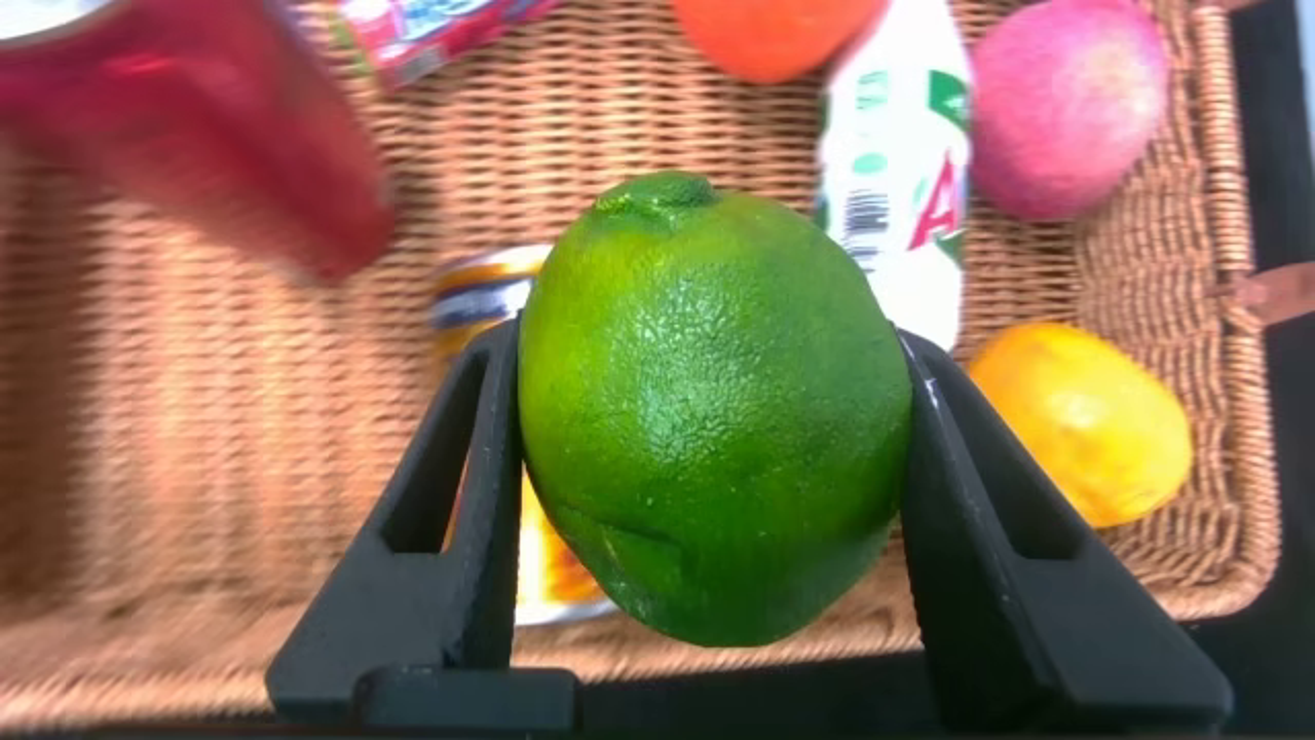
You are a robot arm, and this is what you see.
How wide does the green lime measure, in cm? 7.2 cm
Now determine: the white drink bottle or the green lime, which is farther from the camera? the white drink bottle
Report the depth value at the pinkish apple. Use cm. 21.2 cm
